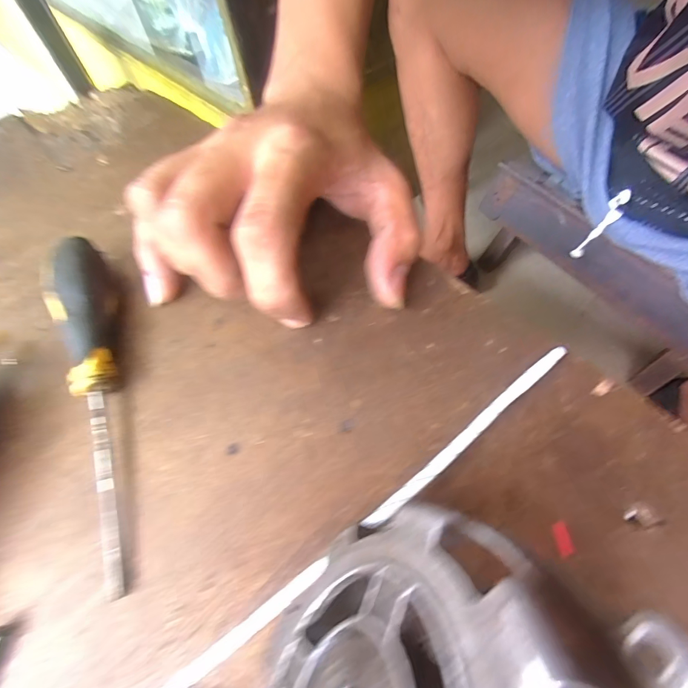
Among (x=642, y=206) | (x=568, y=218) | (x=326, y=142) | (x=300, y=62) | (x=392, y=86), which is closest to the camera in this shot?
(x=326, y=142)

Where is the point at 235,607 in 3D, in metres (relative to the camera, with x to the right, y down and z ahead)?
(-0.033, 0.080, 0.108)

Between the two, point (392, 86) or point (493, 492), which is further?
point (392, 86)

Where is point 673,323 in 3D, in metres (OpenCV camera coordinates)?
(0.401, -0.025, 0.433)

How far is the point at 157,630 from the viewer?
0.349ft

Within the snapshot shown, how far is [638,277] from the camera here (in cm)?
44.8

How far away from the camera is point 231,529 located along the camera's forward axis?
11.8cm

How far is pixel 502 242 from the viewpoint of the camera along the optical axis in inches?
28.16

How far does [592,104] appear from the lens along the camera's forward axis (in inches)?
15.01

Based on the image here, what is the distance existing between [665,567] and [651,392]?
0.666 metres

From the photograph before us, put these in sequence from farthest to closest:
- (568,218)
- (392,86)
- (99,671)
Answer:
1. (392,86)
2. (568,218)
3. (99,671)

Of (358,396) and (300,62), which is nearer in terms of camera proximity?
(358,396)

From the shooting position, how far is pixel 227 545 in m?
0.116

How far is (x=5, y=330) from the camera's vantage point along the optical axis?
160 mm

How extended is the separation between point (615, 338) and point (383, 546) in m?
0.772

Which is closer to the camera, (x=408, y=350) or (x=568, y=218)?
(x=408, y=350)

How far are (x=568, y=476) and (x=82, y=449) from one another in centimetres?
17.4

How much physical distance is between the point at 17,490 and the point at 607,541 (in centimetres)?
20.0

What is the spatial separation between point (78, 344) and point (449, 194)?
1.850 feet

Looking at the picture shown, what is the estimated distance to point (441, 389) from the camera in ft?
0.452

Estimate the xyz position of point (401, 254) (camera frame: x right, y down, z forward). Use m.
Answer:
(0.023, -0.037, 0.146)

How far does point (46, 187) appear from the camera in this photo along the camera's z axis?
0.205m

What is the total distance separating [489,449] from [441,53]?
47.3cm
